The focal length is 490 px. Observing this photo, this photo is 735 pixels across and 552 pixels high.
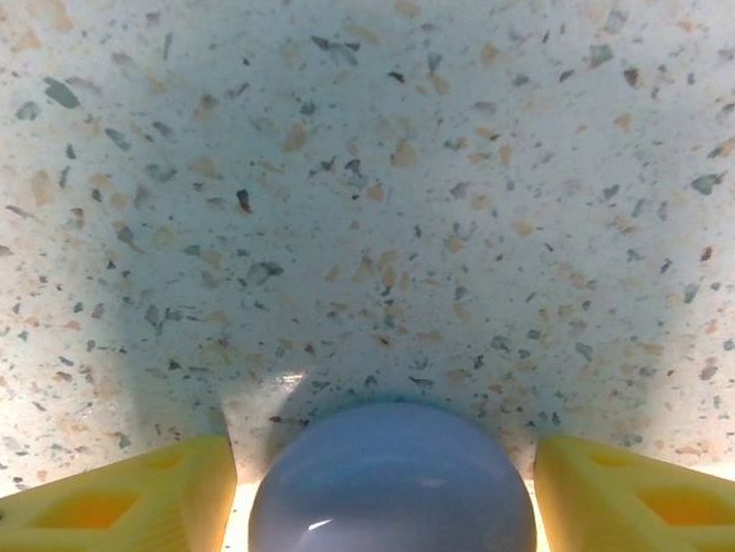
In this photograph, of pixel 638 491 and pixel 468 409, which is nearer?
pixel 638 491

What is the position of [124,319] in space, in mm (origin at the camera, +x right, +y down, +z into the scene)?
(-41, 7, 83)

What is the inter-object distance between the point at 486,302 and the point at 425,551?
0.131ft

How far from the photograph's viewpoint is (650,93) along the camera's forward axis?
0.229 ft

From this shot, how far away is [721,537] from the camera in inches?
2.22

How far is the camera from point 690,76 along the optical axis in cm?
6.9

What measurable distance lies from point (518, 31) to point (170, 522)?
0.084m

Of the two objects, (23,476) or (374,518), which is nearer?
(374,518)

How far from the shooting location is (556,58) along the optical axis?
6.8 cm

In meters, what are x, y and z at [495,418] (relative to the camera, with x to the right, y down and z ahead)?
(0.024, 0.026, 0.089)

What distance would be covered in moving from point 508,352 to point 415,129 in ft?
0.134

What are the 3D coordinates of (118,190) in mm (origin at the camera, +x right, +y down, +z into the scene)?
(-38, -13, 76)

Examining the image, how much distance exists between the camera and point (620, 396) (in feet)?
0.287

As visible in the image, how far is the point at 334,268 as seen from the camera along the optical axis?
3.13 inches

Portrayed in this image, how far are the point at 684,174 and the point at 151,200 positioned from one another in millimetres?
82

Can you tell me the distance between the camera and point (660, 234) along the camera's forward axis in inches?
3.03

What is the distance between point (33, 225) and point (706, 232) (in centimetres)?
10.7

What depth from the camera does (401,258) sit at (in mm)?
79

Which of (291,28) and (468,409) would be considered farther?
(468,409)

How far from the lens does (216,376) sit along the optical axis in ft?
0.284
